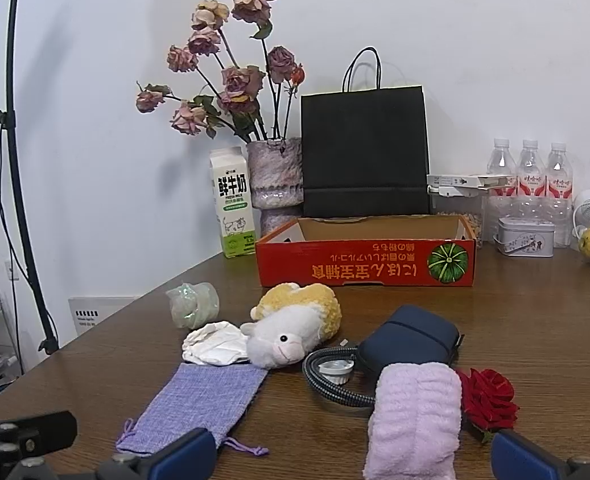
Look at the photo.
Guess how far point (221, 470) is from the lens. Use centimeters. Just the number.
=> 26.3
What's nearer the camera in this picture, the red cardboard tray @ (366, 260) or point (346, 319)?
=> point (346, 319)
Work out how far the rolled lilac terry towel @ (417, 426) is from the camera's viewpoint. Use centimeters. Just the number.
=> 21.7
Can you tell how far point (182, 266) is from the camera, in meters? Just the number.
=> 1.183
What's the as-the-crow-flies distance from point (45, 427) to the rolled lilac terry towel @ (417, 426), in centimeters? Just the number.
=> 19.9
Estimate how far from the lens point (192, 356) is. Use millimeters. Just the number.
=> 441
